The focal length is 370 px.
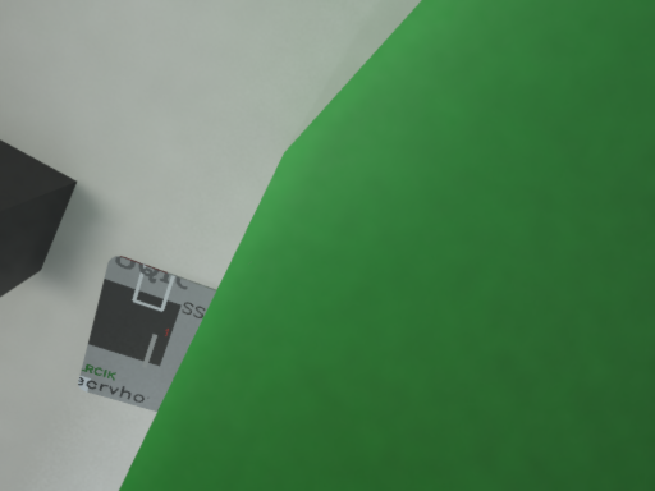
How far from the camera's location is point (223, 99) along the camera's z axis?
0.292 ft

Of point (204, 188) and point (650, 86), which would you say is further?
point (204, 188)

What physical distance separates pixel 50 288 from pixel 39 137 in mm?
44

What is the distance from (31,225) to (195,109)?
4.7 centimetres

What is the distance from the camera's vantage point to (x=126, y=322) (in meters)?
0.112

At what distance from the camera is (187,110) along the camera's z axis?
90 mm

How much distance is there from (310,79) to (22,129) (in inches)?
2.83

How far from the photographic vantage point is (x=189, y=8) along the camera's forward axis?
82 mm

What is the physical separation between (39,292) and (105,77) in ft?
0.218

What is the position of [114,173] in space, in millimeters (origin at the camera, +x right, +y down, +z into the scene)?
(-55, -19, 95)

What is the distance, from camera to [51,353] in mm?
117

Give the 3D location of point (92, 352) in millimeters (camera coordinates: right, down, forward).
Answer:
(-74, 34, 116)

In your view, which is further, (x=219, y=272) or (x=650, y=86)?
(x=219, y=272)

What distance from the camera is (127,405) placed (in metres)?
0.126

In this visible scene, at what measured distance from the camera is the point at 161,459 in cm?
1.4

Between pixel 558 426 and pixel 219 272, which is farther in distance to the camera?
pixel 219 272

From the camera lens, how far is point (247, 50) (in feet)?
0.279
